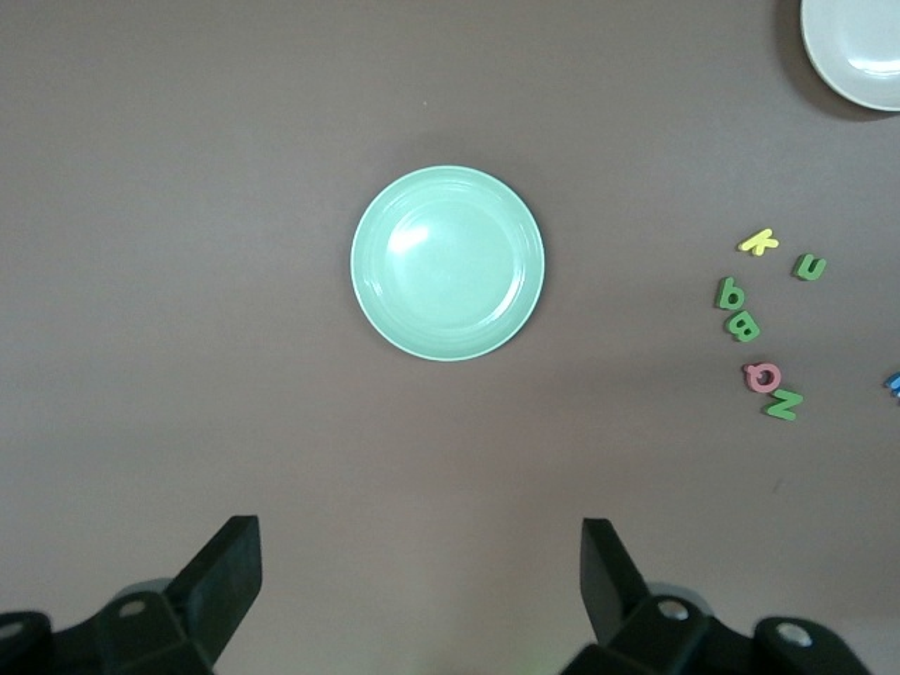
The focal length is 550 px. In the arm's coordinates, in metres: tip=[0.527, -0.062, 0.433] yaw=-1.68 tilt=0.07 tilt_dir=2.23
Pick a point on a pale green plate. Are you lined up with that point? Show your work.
Pale green plate: pixel (447, 249)
Spot straight below the gripper: (465, 347)
Offset right in the picture ~ -0.016 m
Offset up in the picture ~ 0.104 m
Picture right, in the arm's axes = (cos(yaw), sin(yaw)) = (cos(-1.68), sin(-1.68)) = (-0.109, -0.994)
Picture up, in the arm's axes = (-sin(yaw), cos(yaw)) = (0.994, -0.109)
Move = offset right * picture right + offset up * picture up = -0.016 * (-0.109, -0.994) + 0.104 * (0.994, -0.109) = (0.105, 0.005) m
Goal = tip + move = (0.527, -0.062) + (0.105, 0.005) = (0.632, -0.057) m
Length of the move = sqrt(0.105**2 + 0.005**2) = 0.105 m
Lined up (within 0.02 m)? 0.105 >= 0.02, so no
